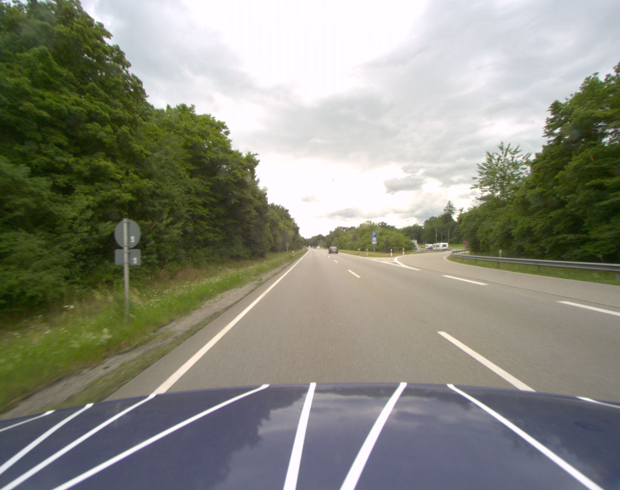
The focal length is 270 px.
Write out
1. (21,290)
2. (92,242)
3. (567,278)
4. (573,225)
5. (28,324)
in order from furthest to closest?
(573,225)
(567,278)
(92,242)
(28,324)
(21,290)

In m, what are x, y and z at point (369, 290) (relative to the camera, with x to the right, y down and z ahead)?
(2.13, 1.64, 9.58)

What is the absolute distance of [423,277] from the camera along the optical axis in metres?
12.8

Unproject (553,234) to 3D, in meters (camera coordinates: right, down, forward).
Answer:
(15.14, -0.62, 16.46)

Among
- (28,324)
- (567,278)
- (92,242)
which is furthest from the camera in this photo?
(567,278)

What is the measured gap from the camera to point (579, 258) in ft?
47.7

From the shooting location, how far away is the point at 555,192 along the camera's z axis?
16.3 metres

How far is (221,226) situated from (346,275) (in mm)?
10667

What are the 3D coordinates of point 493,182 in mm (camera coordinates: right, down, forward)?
(19298, -6476, 27949)

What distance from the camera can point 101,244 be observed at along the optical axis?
1041 cm

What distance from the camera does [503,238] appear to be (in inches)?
899

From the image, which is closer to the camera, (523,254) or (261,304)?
(261,304)

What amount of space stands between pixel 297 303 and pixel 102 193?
29.3 feet

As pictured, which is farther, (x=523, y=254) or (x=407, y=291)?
(x=523, y=254)

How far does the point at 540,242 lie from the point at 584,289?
1107 centimetres

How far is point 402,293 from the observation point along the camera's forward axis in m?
8.74

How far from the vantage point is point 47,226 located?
27.9 ft

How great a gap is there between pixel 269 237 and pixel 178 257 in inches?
953

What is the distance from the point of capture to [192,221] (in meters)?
17.4

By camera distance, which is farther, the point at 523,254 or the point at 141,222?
the point at 523,254

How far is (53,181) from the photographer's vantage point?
892 cm

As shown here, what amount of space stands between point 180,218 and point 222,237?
20.9 feet

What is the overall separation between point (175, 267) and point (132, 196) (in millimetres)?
4509
